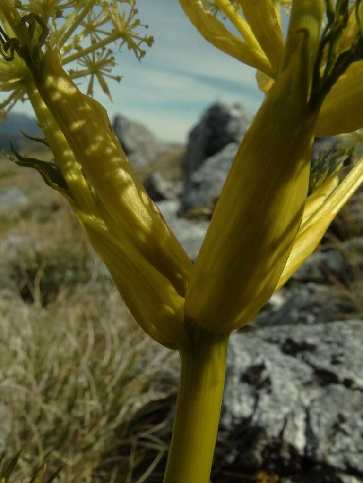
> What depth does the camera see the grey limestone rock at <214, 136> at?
424.5 cm
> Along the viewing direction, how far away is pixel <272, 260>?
110.9 cm
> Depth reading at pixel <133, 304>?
113.2 cm
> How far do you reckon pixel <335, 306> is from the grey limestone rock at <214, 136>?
242.0 cm
